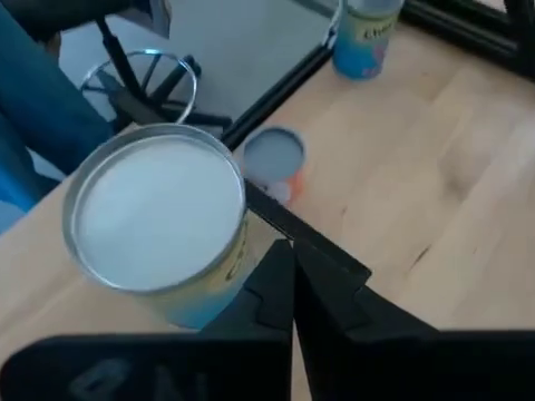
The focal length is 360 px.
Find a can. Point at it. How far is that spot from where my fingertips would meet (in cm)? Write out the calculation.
Where the fingertips would meet: at (292, 259), depth: about 10.9 cm
Can: at (376, 17), depth: about 38.7 cm
Forward = object depth - fingertip depth = 38.7 - 10.9 = 27.8 cm
Right of the fingertips: about 11.9 cm
Down from the fingertips: about -21.5 cm
Straight-line distance = sqrt(forward^2 + right^2 + down^2) = sqrt(27.8^2 + 11.9^2 + (-21.5)^2) = 37.1 cm
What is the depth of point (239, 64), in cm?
154.6
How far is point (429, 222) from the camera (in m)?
0.376
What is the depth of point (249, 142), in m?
0.367
